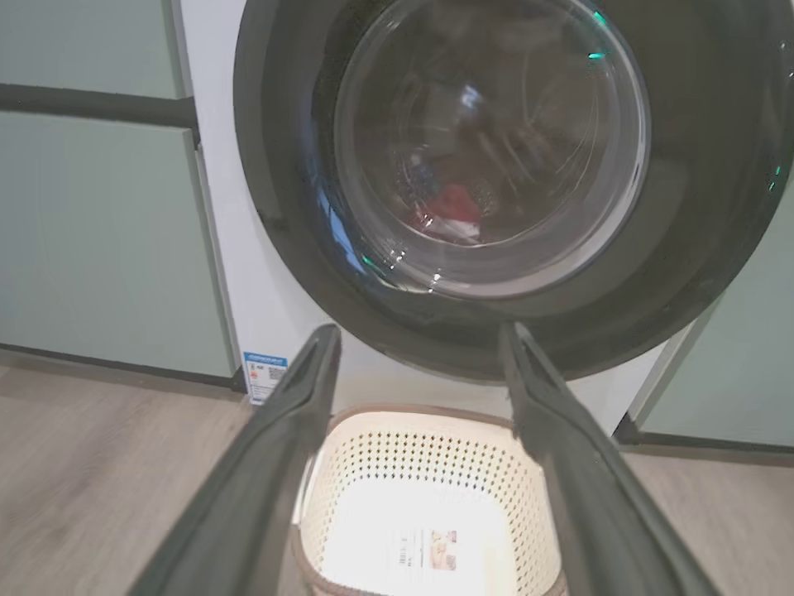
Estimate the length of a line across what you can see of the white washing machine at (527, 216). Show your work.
Physical size ≈ 57.4 cm
Opposite edges: (210, 216), (770, 216)
Size in pixels = 770 − 210 = 560 px
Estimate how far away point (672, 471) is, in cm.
69.4
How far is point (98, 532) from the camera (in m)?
0.533
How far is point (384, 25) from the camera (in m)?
0.381
